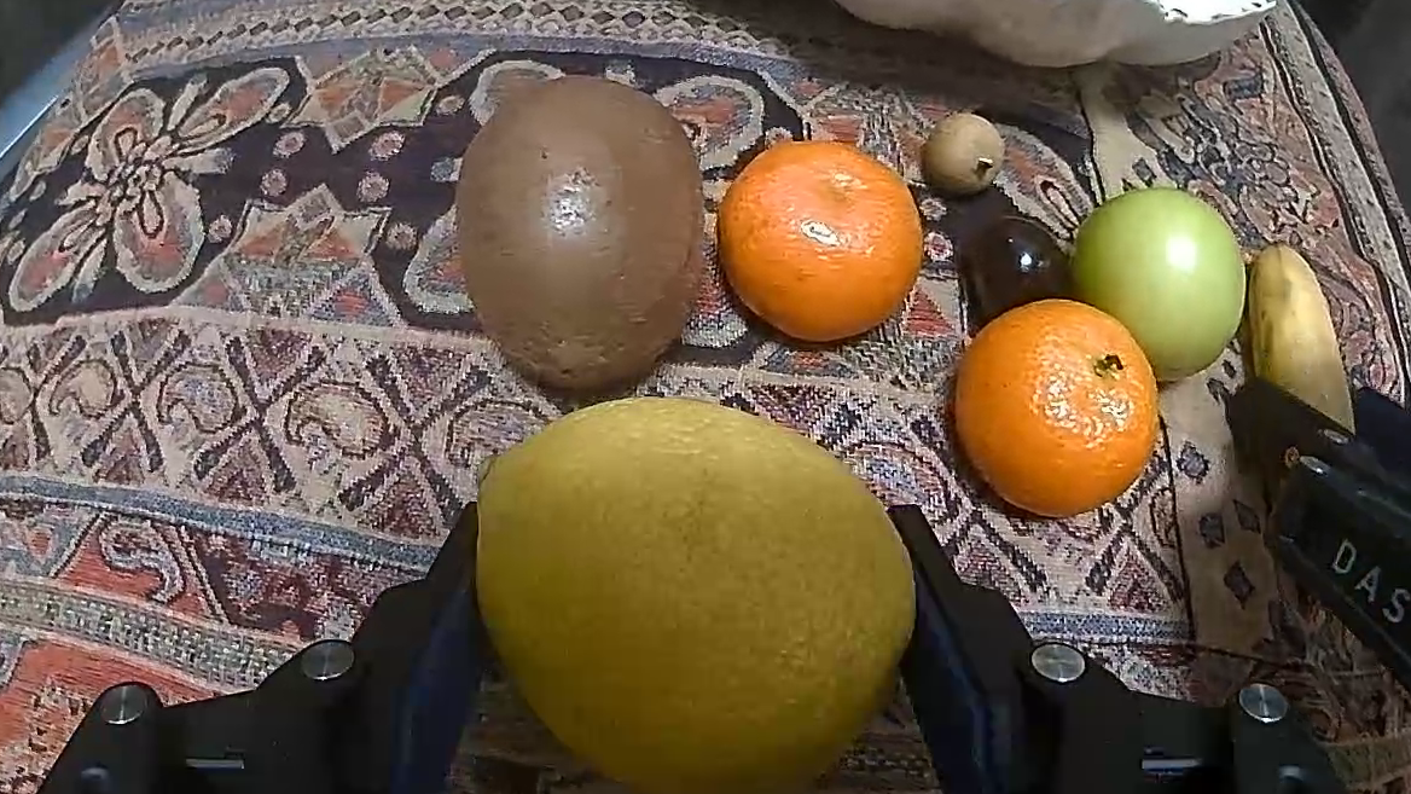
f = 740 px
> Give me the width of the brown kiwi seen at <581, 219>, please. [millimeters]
47 mm
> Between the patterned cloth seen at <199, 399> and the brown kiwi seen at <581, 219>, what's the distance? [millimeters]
111 mm
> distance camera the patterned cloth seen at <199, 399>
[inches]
6.1 in
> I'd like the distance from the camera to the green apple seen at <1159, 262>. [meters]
0.145 m
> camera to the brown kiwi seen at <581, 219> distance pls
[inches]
5.1 in
